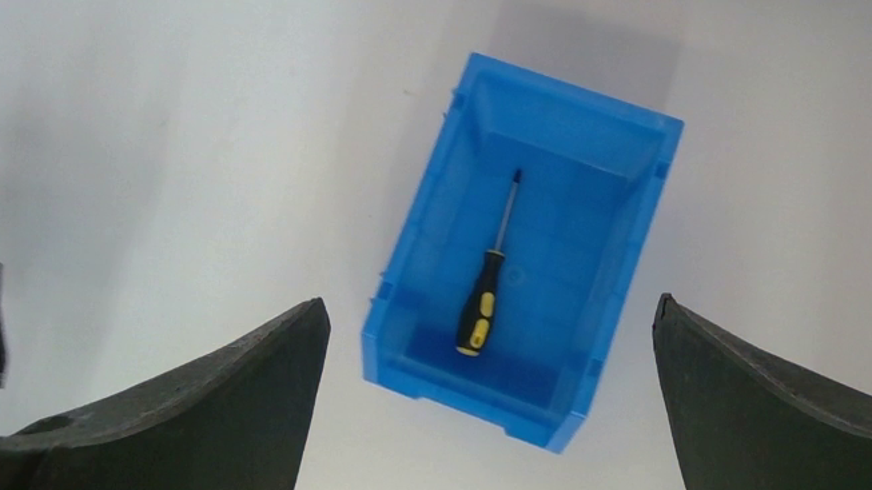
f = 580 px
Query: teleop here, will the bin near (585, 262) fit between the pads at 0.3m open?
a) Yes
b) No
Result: a
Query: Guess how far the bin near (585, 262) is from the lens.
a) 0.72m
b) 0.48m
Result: b
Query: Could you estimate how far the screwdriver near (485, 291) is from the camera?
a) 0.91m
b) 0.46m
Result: b
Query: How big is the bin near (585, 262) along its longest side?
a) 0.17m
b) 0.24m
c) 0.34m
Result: b
